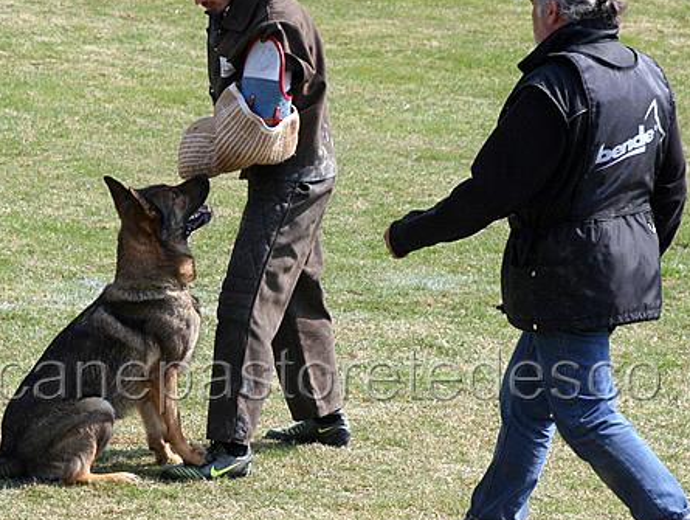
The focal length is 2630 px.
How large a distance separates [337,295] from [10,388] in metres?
4.07

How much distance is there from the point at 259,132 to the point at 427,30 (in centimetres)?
2570

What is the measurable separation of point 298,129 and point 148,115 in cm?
1622

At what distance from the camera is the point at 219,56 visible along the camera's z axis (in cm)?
1132

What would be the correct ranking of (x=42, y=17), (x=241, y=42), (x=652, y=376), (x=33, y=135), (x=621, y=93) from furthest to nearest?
(x=42, y=17) > (x=33, y=135) > (x=652, y=376) > (x=241, y=42) > (x=621, y=93)

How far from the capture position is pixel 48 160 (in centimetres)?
2386

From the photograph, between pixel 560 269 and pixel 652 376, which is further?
pixel 652 376

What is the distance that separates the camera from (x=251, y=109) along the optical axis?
35.0ft

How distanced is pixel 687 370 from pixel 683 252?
5.48 m

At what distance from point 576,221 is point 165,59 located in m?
23.6

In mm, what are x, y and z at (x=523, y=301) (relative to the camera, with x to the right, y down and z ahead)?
(589, 138, 8688)

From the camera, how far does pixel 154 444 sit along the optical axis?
38.8 ft

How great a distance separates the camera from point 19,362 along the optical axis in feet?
46.4

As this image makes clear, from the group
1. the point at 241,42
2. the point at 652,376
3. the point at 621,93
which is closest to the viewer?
the point at 621,93

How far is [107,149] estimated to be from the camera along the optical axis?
81.3ft

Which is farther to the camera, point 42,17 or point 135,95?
point 42,17

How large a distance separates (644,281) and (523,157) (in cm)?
67

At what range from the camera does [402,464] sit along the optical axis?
38.7 feet

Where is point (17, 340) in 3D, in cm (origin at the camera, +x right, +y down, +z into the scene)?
(-185, 46, 1484)

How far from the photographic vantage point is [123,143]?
25.3 m

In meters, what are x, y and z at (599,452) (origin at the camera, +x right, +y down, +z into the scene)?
(0.83, 0.63, 8.61)

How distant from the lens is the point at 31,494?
10.8 m

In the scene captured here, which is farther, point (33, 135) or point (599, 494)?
point (33, 135)
